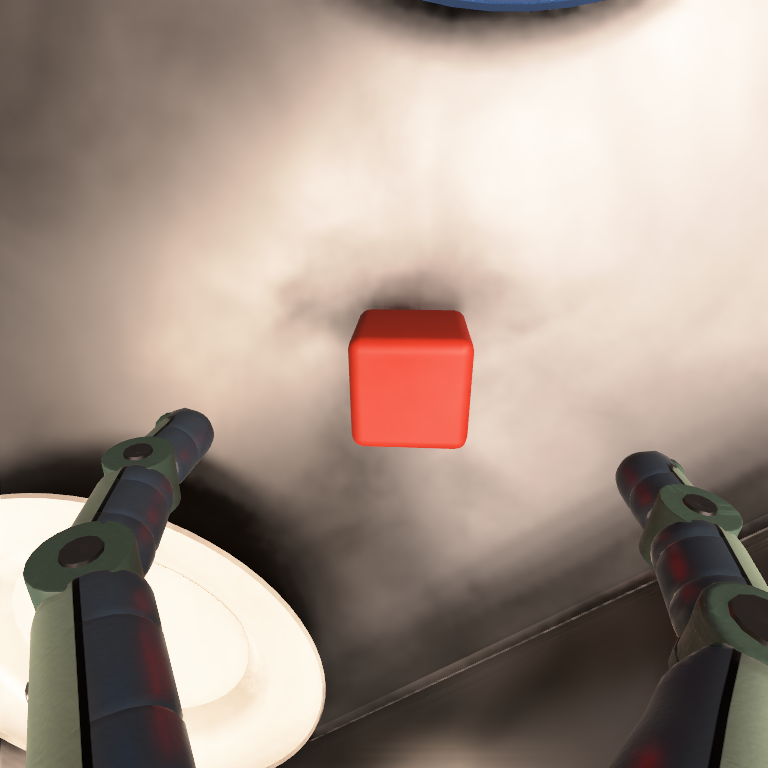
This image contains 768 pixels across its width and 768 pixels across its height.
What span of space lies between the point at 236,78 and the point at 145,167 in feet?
0.10

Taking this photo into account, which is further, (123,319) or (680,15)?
(123,319)

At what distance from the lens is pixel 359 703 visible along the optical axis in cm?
19.8

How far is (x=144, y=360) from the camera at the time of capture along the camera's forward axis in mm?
135

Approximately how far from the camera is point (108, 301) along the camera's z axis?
128mm

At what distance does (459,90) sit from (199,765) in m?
0.27

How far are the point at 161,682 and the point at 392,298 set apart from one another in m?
0.10

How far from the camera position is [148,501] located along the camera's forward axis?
2.63 inches

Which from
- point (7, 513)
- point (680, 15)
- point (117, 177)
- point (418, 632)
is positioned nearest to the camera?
point (680, 15)

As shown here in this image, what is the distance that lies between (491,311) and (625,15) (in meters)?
0.07

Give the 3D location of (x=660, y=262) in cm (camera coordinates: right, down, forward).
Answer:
(6.9, -3.0, 11.3)

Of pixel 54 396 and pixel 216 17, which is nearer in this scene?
pixel 216 17

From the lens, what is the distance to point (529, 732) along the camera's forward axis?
14.6 cm

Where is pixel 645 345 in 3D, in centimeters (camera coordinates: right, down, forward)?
(7.1, -1.0, 12.3)

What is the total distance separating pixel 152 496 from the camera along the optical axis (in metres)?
0.07

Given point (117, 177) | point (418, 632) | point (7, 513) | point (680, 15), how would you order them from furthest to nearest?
1. point (418, 632)
2. point (7, 513)
3. point (117, 177)
4. point (680, 15)

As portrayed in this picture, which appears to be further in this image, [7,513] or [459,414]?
[7,513]

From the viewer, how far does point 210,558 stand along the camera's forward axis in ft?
0.47

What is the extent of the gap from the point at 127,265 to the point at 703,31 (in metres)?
0.14

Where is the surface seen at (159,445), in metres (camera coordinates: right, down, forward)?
(-0.038, 0.010, 0.078)

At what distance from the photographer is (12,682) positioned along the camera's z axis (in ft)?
0.61

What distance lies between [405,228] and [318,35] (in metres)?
0.04

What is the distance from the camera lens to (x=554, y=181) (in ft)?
0.35
